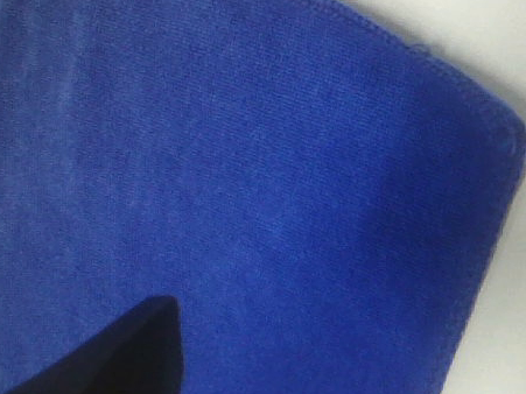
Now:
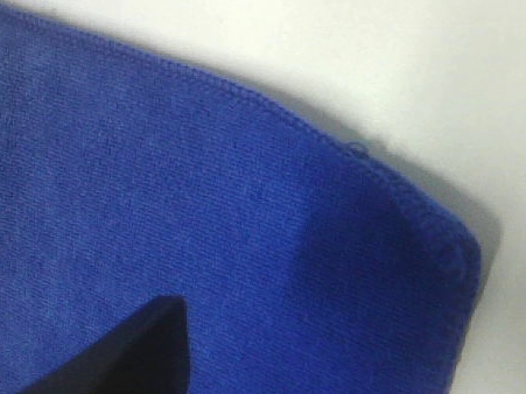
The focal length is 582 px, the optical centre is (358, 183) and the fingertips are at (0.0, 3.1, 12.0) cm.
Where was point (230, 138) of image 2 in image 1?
[304, 43]
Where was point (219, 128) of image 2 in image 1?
[295, 35]
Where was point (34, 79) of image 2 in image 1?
out of view
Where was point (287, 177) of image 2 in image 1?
[354, 78]
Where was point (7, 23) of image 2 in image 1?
out of view
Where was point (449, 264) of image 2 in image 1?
[503, 143]
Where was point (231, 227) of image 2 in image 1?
[302, 123]
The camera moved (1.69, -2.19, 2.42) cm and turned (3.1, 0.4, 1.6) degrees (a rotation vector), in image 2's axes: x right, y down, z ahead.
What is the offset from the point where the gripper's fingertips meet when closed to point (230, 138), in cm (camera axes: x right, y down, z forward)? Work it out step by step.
Same point in image 1: (304, 43)
Lens distortion: small
Without the rotation = (304, 43) rotated by (-3.1, -0.4, -1.6) degrees = (297, 77)
Shift in x = 297 − 230 = 67 px
Pixels from centre = 297 − 358 = -61 px
Depth = (focal length × move right − pixels from centre × move ahead) / shift = (582 × 1.69 − (-61) × 2.42) / 67 = (983.58 − (-147.62)) / 67 = 1131.2 / 67 = 16.9 cm
Right of the camera = (x − centre x) × depth / focal length = (230 − 358) × 16.9 / 582 = -3.7 cm
Down from the camera = (y − centre y) × depth / focal length = (138 − 183) × 16.9 / 582 = -1.3 cm
Offset = (right, down, depth) − fingertips = (-3.7, -1.3, 16.9) − (0.0, 3.1, 12.0) = (-3.7, -4.4, 4.9) cm
Between the fingers? no
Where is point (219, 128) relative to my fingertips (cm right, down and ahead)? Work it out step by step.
Same point in image 1: (295, 35)
Lens distortion: small
Without the rotation = (295, 35) rotated by (-3.1, -0.4, -1.6) degrees = (288, 70)
Shift in x = 288 − 219 = 69 px
Pixels from centre = 288 − 358 = -70 px
Depth = (focal length × move right − pixels from centre × move ahead) / shift = (582 × 1.69 − (-70) × 2.42) / 69 = (983.58 − (-169.4)) / 69 = 1152.98 / 69 = 16.7 cm
Right of the camera = (x − centre x) × depth / focal length = (219 − 358) × 16.7 / 582 = -4.0 cm
Down from the camera = (y − centre y) × depth / focal length = (128 − 183) × 16.7 / 582 = -1.6 cm
Offset = (right, down, depth) − fingertips = (-4.0, -1.6, 16.7) − (0.0, 3.1, 12.0) = (-4.0, -4.7, 4.7) cm
Between the fingers? no
